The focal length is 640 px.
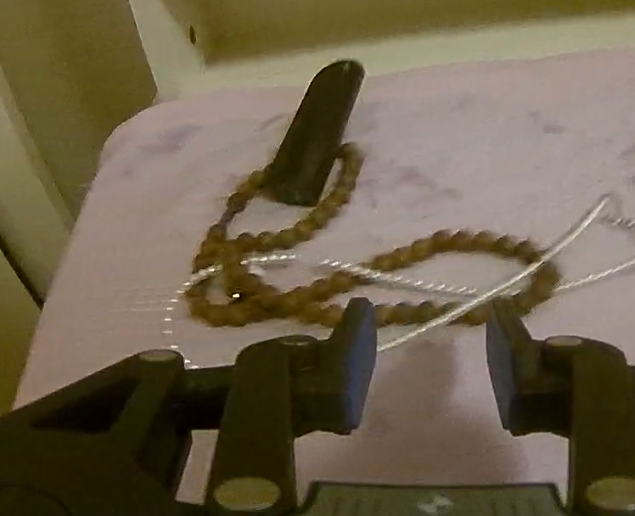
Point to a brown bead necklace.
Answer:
(366, 276)

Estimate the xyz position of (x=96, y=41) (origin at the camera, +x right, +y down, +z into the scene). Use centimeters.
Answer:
(-16.5, -14.9, 42.0)

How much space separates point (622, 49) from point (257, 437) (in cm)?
31.0

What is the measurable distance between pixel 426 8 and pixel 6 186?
33.9 cm

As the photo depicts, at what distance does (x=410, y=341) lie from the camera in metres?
0.202

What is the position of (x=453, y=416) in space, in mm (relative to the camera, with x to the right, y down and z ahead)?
(39, 48, 181)

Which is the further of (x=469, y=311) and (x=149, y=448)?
(x=469, y=311)

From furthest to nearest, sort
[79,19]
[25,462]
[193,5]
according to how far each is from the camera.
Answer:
[79,19] → [193,5] → [25,462]

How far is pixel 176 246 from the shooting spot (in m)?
0.255

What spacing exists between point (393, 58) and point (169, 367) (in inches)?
11.38

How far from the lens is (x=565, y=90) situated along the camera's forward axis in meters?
0.283

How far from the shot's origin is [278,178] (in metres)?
0.258

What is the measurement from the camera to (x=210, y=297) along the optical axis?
231 millimetres

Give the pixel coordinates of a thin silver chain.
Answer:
(536, 263)

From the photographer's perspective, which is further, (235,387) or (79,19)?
(79,19)

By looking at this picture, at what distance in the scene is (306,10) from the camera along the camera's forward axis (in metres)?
0.387

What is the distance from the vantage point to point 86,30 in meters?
0.413

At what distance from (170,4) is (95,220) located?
0.424 feet

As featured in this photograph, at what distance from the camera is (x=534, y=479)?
0.161m
